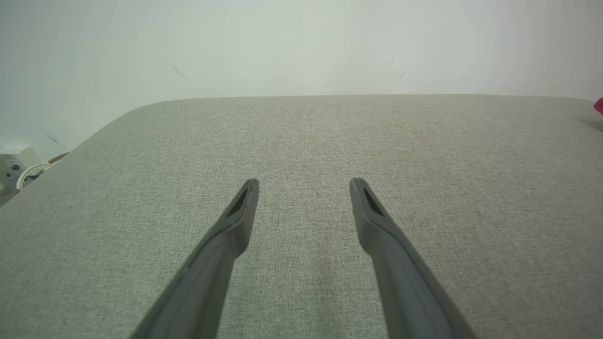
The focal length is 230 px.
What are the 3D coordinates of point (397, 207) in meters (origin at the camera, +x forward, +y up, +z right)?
(0.194, -0.022, 0.083)

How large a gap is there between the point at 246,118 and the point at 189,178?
0.133 metres

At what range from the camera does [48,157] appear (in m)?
0.638

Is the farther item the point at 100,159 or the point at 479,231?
the point at 100,159

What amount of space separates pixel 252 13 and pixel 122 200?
0.441m

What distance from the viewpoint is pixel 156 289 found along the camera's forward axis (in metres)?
0.153

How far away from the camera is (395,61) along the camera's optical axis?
1.730 ft

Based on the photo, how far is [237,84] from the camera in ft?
1.771

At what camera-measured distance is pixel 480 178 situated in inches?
8.57

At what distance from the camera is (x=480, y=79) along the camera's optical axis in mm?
559

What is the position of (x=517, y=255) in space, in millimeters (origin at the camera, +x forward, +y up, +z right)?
(162, -55, 162)

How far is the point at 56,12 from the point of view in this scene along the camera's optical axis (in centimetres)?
43.1

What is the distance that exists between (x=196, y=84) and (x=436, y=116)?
1.672ft

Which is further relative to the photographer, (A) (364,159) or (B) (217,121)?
(B) (217,121)

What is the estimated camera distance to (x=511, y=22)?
0.480 meters

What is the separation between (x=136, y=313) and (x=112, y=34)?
596mm

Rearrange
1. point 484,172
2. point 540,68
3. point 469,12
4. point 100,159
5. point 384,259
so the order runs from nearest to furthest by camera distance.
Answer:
point 384,259 → point 484,172 → point 100,159 → point 469,12 → point 540,68

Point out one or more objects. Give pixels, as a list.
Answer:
- cable (24, 174)
- garment (599, 105)
